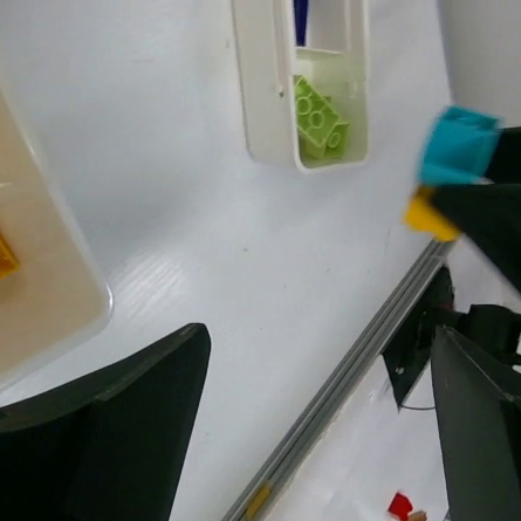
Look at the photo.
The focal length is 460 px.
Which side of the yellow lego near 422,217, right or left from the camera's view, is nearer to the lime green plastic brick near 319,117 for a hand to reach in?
Left.

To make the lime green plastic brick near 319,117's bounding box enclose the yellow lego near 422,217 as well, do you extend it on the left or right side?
Right.

